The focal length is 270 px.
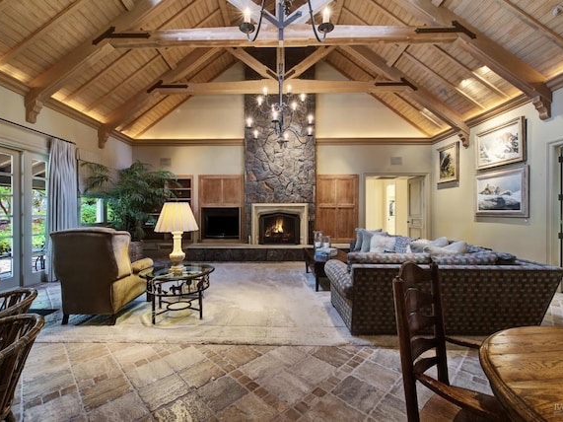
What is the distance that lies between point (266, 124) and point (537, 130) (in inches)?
200

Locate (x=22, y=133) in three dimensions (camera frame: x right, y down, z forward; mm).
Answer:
(-3890, -1160, 3926)

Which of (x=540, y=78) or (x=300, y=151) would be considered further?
(x=300, y=151)

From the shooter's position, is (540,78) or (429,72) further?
(429,72)

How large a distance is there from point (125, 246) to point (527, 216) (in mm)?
5696

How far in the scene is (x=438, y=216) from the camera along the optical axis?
672 centimetres

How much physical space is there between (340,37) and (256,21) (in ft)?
4.02

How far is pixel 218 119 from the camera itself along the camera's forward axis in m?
7.03

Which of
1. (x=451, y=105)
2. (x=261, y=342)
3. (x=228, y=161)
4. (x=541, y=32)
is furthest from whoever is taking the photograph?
(x=228, y=161)

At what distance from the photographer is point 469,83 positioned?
4.93 meters

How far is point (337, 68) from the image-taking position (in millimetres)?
6948

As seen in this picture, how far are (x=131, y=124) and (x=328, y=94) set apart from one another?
16.4ft

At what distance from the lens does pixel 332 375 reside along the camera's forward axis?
6.43ft

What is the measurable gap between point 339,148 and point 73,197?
5.90 meters

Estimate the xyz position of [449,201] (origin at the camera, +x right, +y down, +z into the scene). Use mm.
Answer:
(3841, -215, 6343)

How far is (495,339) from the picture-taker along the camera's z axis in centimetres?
105

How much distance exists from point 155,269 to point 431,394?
2.93 metres

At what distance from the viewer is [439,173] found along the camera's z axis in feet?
22.0

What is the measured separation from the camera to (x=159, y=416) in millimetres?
1554

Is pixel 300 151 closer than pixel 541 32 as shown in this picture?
No

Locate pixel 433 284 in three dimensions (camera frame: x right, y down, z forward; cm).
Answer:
(75, 36, 136)

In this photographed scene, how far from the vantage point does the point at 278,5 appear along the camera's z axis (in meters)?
2.61

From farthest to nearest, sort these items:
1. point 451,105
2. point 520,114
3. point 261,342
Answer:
point 451,105 → point 520,114 → point 261,342
